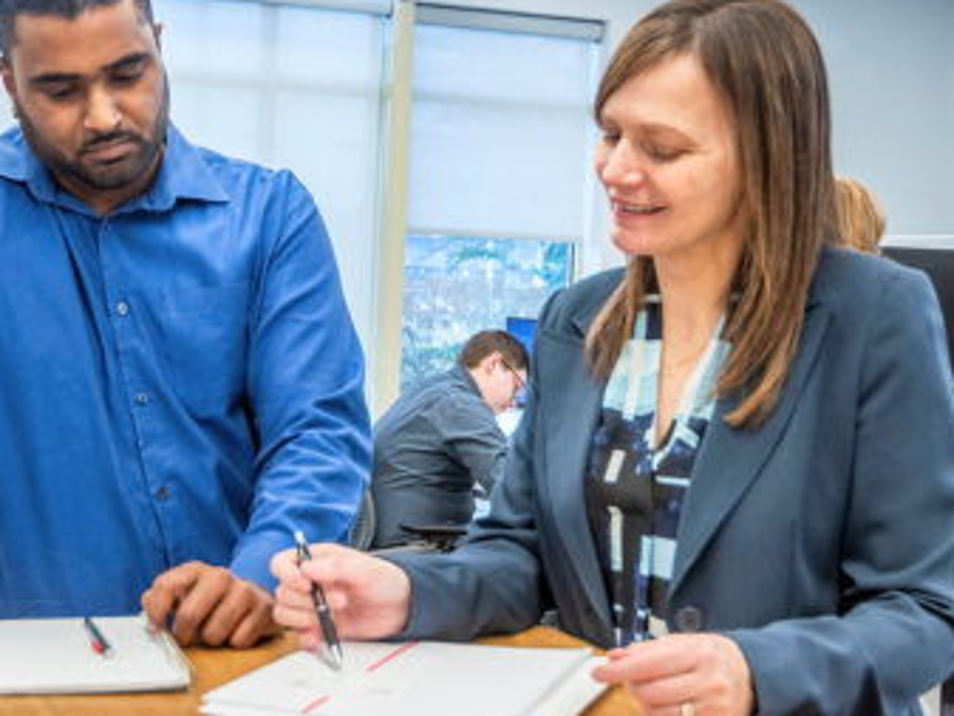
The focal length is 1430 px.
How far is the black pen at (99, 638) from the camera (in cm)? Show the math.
Edges: (84, 618), (107, 655)
Actual size across the view ≈ 3.8 cm
Size in pixels = √((107 − 84)² + (655 − 618)²) = 44 px
Depth = focal length × actual size ÷ size in pixels = 1430 × 3.8 ÷ 44 = 123.5 cm
